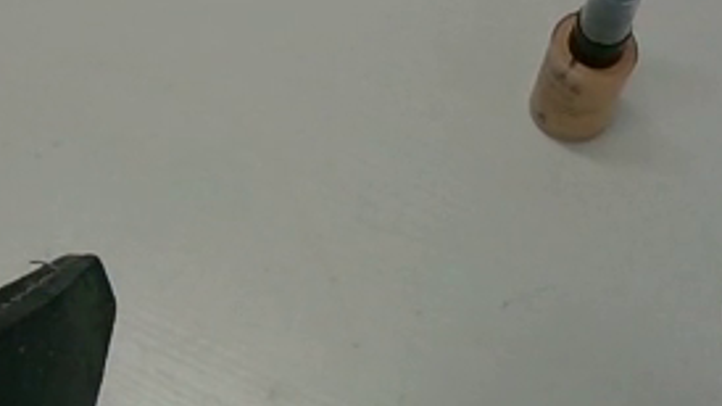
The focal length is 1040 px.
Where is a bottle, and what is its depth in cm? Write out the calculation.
Position in the image: (588, 64)
Edges: (552, 35), (631, 70)
Span in pixels = √((631 − 552)² + (70 − 35)²) = 86 px
True span ≈ 3.5 cm
Distance = focal length × true span / span in pixels = 1040 × 3.5 / 86 = 42.3 cm
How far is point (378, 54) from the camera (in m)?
0.473
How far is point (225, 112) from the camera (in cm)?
45.2
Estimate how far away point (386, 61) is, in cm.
47.1
